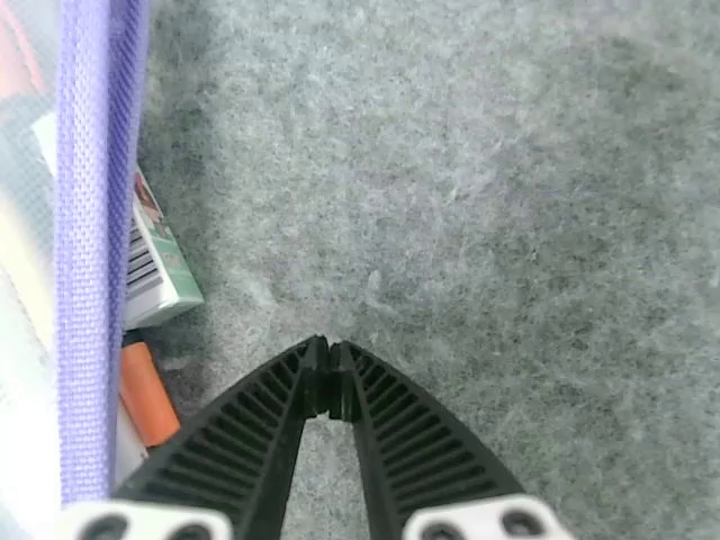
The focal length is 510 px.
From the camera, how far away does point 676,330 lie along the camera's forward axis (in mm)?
135

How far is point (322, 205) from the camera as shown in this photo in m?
0.143

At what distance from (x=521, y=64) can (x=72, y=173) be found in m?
0.120

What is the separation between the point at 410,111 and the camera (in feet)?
0.478

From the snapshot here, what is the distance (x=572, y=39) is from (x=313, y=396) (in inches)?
4.84

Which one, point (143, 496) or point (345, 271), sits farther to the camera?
point (345, 271)

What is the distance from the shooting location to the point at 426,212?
0.141 m

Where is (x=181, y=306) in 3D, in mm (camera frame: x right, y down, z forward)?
(-49, 9, 132)

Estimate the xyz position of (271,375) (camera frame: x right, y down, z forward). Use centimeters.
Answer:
(-2.2, 2.3, 11.1)

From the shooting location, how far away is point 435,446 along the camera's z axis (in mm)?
90

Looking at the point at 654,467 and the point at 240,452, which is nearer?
the point at 240,452

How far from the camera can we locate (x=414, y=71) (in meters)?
0.147

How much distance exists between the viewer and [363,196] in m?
0.143

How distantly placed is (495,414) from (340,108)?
0.095m

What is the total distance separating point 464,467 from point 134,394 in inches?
3.40

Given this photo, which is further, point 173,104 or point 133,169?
point 173,104

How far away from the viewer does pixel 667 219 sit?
13.9 centimetres
